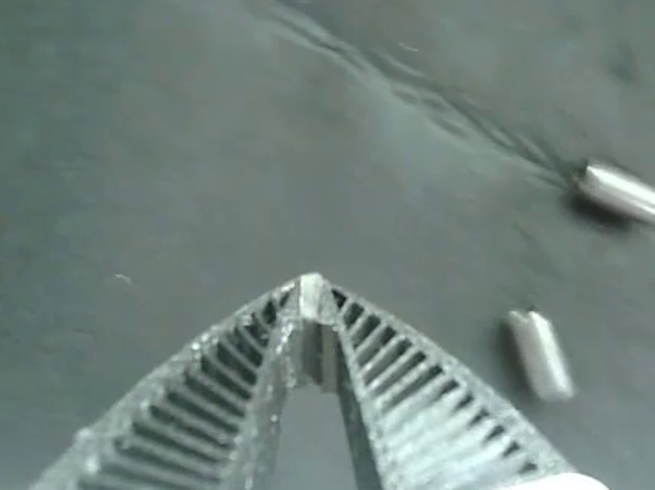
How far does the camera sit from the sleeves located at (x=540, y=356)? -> Approx. 26.9 centimeters.
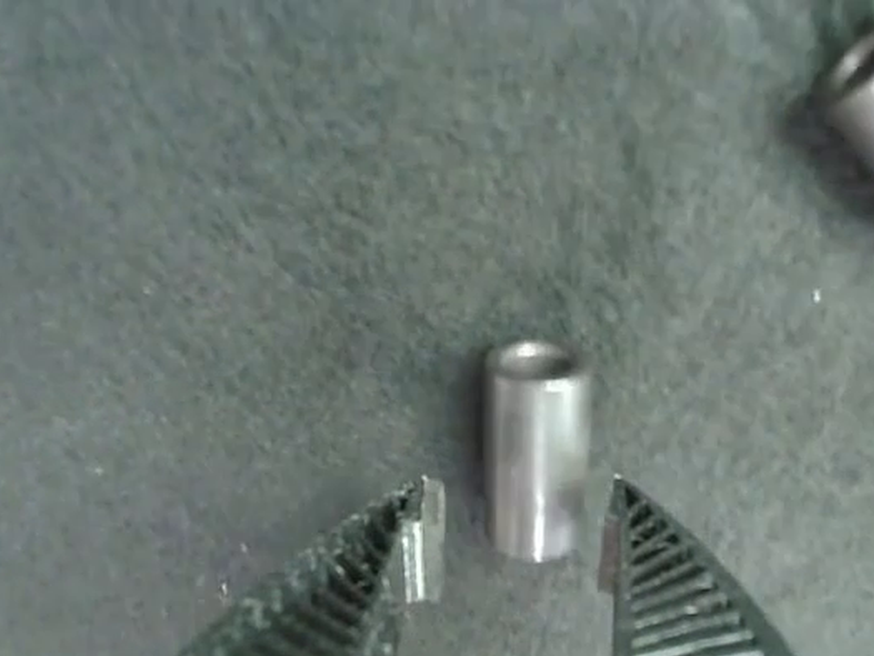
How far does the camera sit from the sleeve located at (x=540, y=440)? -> Approx. 13.4 centimeters.
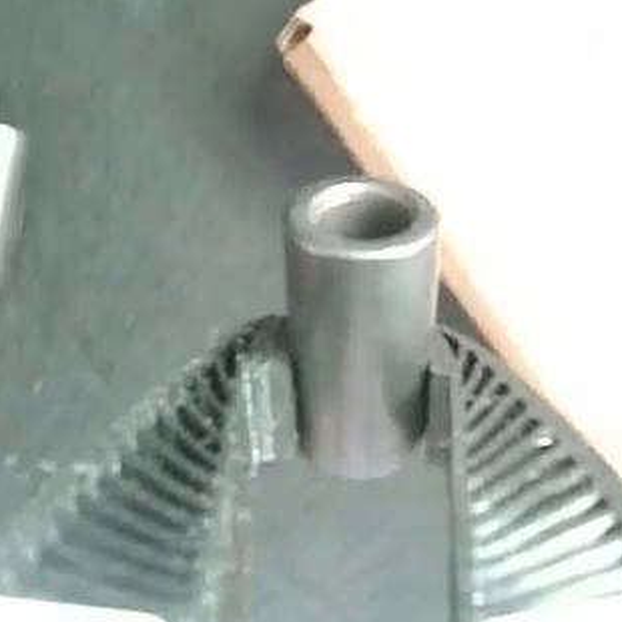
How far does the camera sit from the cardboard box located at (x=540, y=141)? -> Approx. 22.2 centimeters.
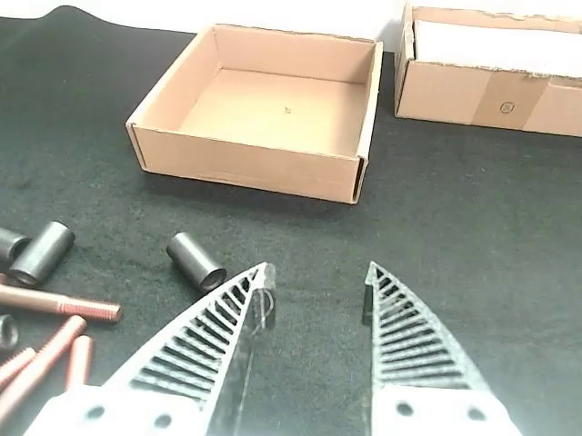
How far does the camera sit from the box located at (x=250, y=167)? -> Approx. 26.7 centimeters.
